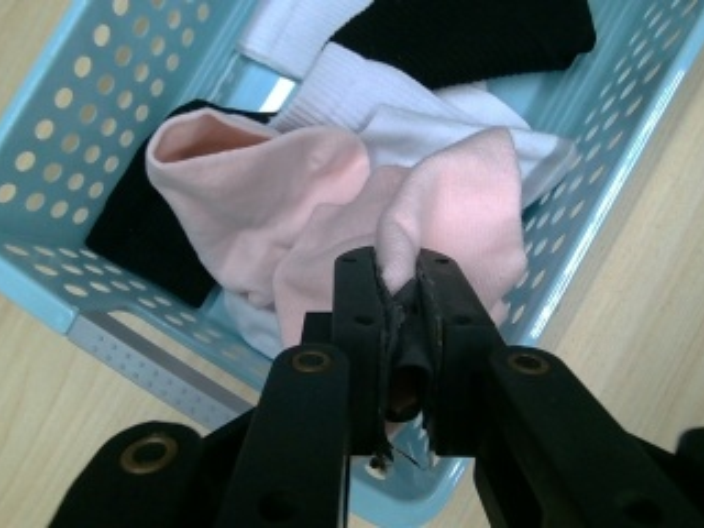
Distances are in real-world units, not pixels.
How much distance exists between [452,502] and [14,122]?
0.848ft

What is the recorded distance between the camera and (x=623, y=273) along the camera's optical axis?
245 mm

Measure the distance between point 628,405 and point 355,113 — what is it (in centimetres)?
19.8

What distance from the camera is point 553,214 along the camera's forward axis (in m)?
0.20

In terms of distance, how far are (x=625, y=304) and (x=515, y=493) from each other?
21.4cm

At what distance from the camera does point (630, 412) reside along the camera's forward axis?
240mm

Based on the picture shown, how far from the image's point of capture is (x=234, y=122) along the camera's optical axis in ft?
0.61

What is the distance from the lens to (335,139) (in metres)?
0.20

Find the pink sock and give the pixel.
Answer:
(324, 214)

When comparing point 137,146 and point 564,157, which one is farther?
point 137,146

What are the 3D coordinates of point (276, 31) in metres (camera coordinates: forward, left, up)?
(0.253, 0.040, 0.124)

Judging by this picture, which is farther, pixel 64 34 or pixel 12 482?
pixel 12 482

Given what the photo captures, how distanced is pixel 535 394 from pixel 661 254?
22.6 centimetres

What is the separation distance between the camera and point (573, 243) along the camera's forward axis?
0.17m

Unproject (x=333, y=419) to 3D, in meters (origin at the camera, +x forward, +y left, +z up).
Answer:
(0.060, 0.002, -0.020)

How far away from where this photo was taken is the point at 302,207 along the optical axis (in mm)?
210

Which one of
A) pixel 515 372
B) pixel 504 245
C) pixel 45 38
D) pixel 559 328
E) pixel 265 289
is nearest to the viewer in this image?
pixel 515 372

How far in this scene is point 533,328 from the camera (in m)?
0.16
